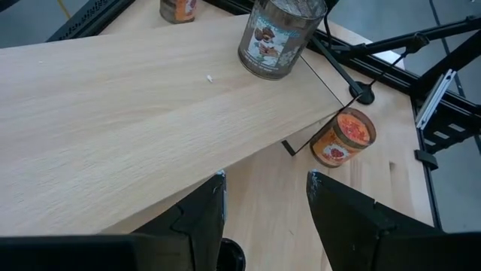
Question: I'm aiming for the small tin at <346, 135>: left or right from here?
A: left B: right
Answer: B

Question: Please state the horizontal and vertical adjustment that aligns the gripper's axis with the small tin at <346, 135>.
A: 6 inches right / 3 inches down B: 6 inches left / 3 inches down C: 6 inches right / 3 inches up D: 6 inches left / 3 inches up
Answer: A

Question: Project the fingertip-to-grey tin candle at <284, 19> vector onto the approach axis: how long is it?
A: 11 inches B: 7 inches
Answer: B

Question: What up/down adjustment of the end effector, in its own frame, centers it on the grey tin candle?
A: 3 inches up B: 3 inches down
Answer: A

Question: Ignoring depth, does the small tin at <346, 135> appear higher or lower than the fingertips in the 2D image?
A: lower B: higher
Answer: B

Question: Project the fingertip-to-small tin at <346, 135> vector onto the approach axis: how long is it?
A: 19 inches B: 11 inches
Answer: B

